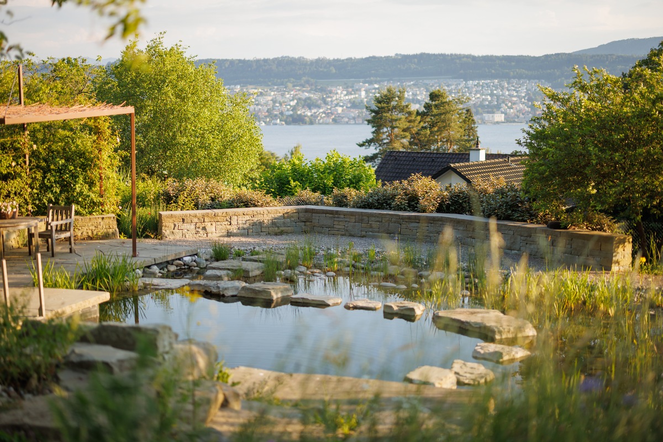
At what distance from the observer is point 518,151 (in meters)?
10.6

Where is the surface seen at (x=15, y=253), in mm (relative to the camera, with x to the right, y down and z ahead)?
(-4882, 500, 9539)

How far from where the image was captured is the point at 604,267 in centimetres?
883

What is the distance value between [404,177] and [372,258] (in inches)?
667

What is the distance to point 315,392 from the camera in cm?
396

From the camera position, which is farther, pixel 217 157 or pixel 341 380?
pixel 217 157

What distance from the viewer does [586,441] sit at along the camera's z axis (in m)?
2.92

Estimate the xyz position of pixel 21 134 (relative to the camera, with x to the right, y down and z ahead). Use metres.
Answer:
(-5.33, -1.49, 10.62)

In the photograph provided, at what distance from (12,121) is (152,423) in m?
6.66

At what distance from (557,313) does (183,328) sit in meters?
3.88

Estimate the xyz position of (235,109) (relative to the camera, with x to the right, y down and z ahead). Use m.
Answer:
(-4.76, -5.50, 30.48)

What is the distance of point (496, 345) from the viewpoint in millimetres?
5609

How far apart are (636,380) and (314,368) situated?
2435mm

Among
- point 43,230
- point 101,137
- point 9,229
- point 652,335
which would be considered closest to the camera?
point 652,335

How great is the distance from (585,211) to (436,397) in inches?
267

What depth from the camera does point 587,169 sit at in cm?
895

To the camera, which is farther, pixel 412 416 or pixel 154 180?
pixel 154 180

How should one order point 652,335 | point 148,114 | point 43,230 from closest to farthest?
point 652,335 < point 43,230 < point 148,114

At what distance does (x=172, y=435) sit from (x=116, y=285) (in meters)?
5.18

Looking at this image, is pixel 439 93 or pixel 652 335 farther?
pixel 439 93

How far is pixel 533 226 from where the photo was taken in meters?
9.79

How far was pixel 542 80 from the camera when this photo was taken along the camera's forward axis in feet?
235

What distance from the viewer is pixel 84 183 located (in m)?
11.1
